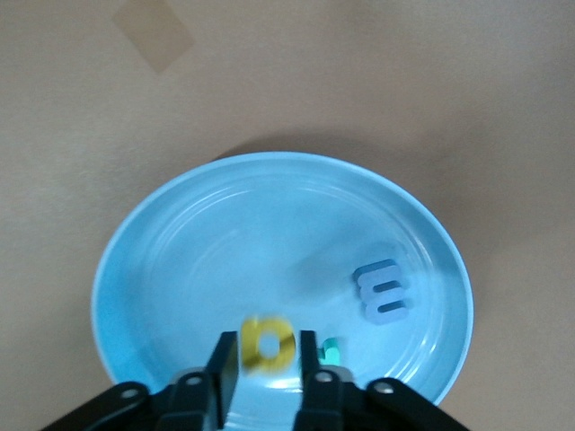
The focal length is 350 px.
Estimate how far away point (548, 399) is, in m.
0.225
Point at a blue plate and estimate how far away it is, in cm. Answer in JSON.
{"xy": [262, 235], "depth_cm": 18.2}
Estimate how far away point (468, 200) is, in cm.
17.9
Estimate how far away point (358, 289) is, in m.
0.194
